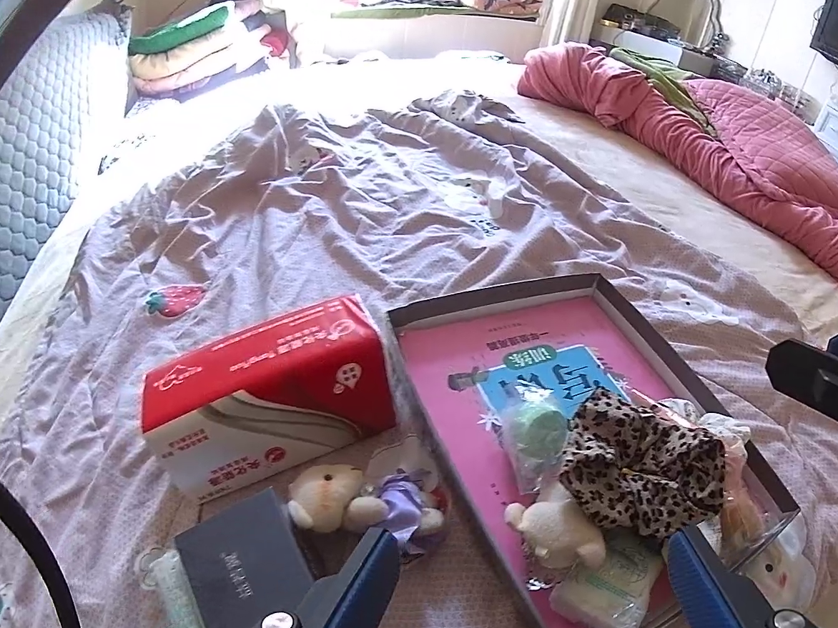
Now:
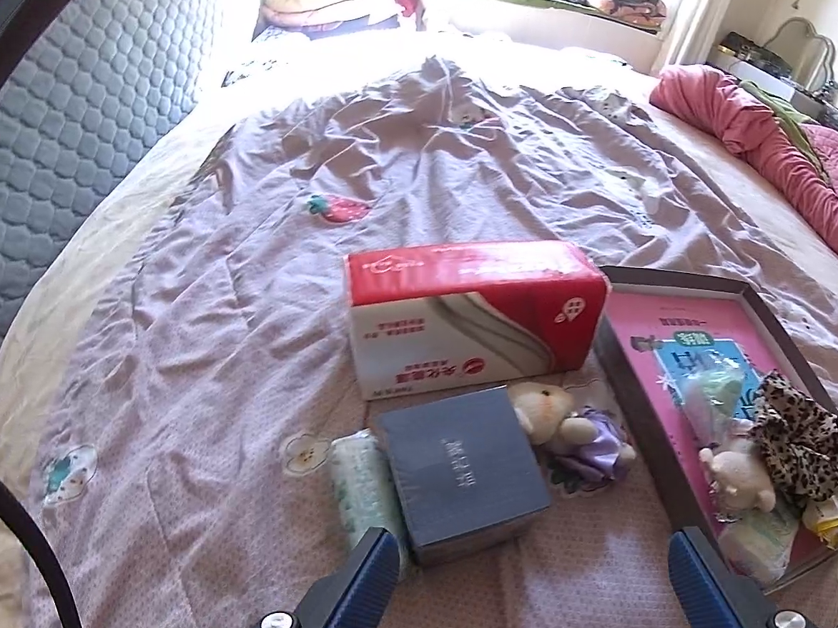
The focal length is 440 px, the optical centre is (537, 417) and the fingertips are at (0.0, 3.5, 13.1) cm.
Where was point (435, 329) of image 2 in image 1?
[218, 434]
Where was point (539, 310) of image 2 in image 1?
[312, 388]
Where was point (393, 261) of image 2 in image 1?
[178, 372]
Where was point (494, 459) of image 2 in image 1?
[264, 568]
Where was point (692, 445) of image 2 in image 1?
[514, 493]
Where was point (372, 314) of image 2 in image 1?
[160, 436]
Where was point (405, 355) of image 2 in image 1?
[205, 462]
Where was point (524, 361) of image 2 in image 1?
[325, 437]
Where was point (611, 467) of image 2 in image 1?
[408, 542]
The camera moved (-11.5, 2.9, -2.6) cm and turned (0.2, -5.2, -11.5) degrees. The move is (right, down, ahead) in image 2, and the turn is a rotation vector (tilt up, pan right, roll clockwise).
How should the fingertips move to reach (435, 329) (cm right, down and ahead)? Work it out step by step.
Same point in image 1: (218, 434)
Lens distortion: too large to triangulate
Depth ≈ 26.7 cm
Right of the camera ≈ -6.4 cm
Down from the camera ≈ -5.5 cm
From the fingertips = (right, down, depth) − fingertips = (-6.4, -5.5, 26.7) − (0.0, 3.5, 13.1) = (-6.4, -9.0, 13.6) cm
Between the fingers? no
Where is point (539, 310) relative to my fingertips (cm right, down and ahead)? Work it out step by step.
Same point in image 1: (312, 388)
Lens distortion: too large to triangulate
Depth ≈ 29.0 cm
Right of the camera ≈ 0.2 cm
Down from the camera ≈ -7.2 cm
From the fingertips = (right, down, depth) − fingertips = (0.2, -7.2, 29.0) − (0.0, 3.5, 13.1) = (0.2, -10.7, 15.9) cm
Between the fingers? no
